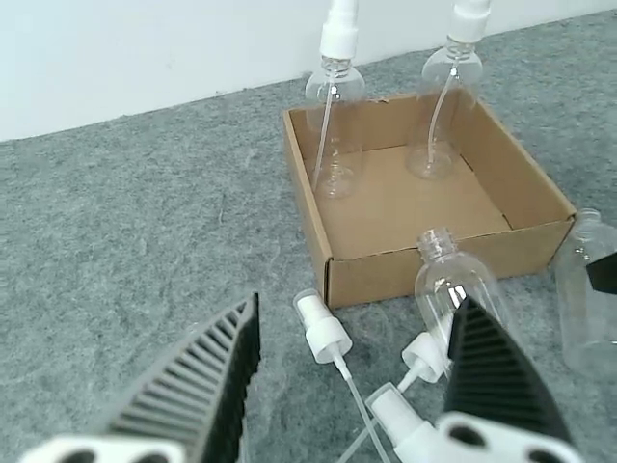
how far away is the spot at pixel (221, 131) from the camera in this shot
[centimeters] Digits only. -> 41.1
The spot at pixel (262, 136) and the grey felt at (146, 261): distance (centimeters)? Digits only. -> 16.0
The grey felt at (146, 261) and the spot at pixel (69, 408): which one is nearer to the camera? -> spot at pixel (69, 408)
What's the camera depth reading for the spot at pixel (118, 69) (centimeters)? Digits only. -> 43.0
Can you tell how far the spot at pixel (128, 348) is from the camera (centimeters)? Digits only. -> 27.7
Say whether the spot at pixel (499, 204) is located less than 20 cm from the camera that shot this. Reply YES or NO. -> NO
Work out how much farther the spot at pixel (262, 136) lies from the camera than the spot at pixel (29, 319) does. [centimeters] Digits only. -> 11.1
